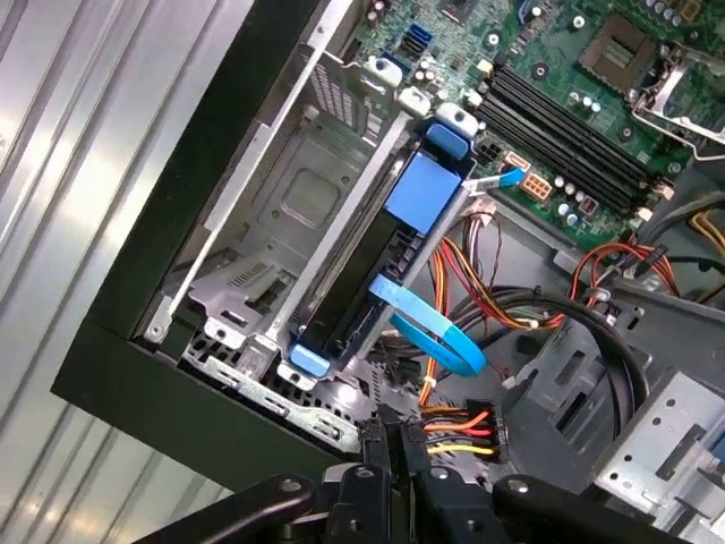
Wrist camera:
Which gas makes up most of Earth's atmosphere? Nitrogen
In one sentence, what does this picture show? A black gripper is held over the inside of an open desktop computer case that sits on a ridged metallic surface.
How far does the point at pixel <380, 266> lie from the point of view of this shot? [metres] approximately 0.188 meters
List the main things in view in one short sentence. There is a green motherboard, black memory slots, coloured cables, a blue strap, metal brackets and a black gripper.
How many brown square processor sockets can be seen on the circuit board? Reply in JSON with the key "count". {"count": 1}
